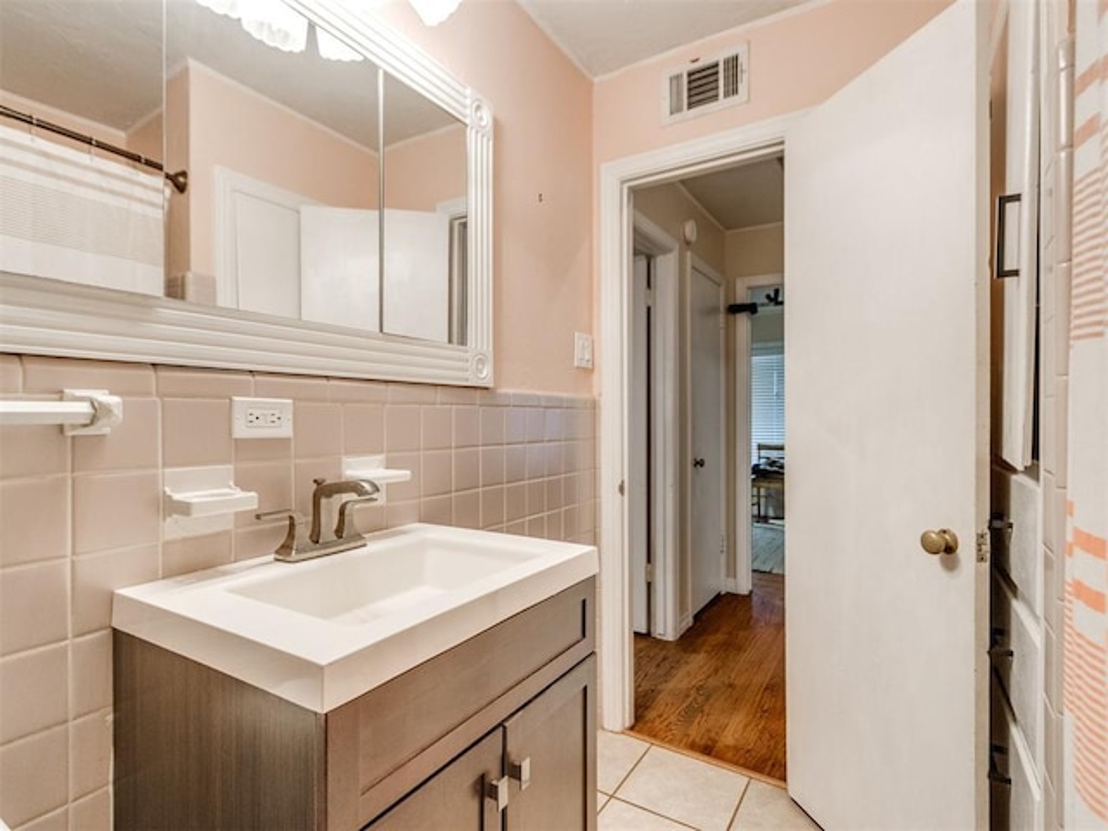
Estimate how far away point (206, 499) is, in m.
0.860
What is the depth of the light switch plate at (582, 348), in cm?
197.9
